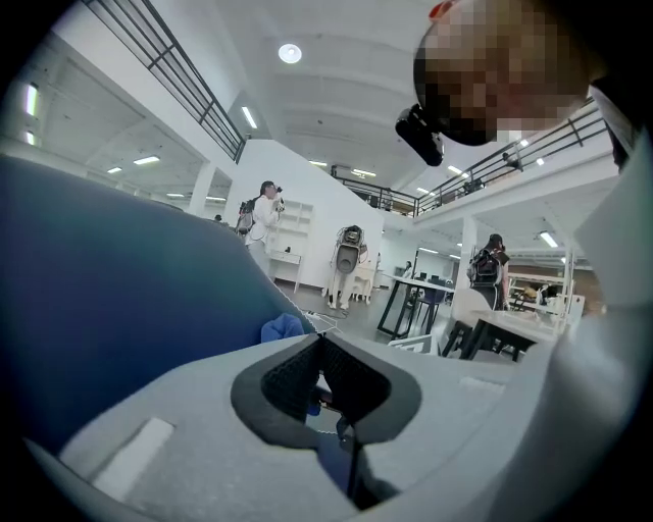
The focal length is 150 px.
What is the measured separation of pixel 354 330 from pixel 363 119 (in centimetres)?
679.4

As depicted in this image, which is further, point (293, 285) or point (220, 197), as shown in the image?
point (220, 197)

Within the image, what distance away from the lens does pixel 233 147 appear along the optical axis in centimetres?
332.1

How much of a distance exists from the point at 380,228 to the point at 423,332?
8.415ft

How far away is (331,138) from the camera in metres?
5.785

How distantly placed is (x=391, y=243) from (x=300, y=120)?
6.475 meters

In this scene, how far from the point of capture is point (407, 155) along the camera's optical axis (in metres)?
5.548

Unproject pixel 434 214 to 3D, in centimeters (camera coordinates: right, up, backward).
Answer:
(323.2, 130.7, -390.4)

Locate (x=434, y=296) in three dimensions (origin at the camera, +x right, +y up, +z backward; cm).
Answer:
(120.1, -41.4, -146.0)

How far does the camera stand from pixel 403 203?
5.305 meters

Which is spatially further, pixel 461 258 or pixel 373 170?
pixel 373 170

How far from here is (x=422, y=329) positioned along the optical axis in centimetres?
217.9

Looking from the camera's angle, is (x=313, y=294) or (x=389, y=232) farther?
(x=389, y=232)

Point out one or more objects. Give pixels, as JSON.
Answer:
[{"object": "cloth", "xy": [283, 327]}]

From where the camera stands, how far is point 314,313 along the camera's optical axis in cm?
204.7

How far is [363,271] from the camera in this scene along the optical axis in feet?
10.592

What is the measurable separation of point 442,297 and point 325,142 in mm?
7436

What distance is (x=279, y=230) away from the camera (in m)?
3.432
